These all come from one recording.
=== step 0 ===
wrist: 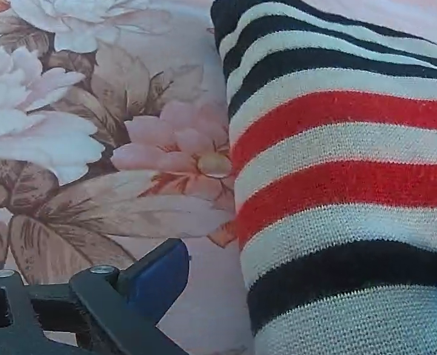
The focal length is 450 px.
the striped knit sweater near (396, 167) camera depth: 6 in
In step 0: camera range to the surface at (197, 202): 8 in
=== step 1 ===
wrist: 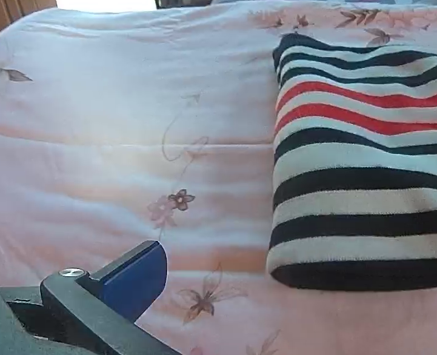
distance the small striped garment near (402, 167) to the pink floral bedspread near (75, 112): 14 in
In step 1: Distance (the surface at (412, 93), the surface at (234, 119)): 7 in
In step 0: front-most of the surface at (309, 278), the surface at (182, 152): the surface at (309, 278)
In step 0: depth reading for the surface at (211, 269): 7 in
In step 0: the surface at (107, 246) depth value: 7 in
